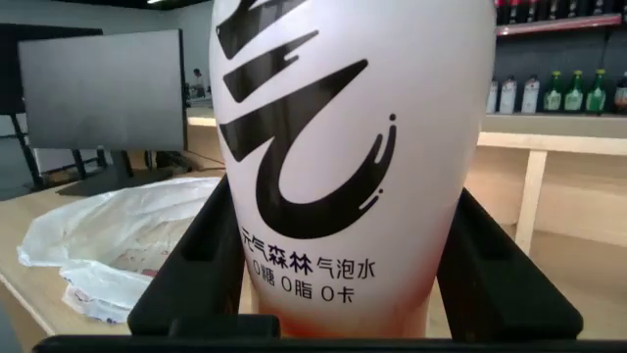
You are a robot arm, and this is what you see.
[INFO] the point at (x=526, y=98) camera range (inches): 62.9
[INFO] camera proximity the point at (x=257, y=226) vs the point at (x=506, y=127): point at (x=257, y=226)
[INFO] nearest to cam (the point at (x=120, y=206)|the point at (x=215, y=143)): point at (x=120, y=206)
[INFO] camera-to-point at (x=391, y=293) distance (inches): 3.2
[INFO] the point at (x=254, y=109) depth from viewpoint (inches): 2.6
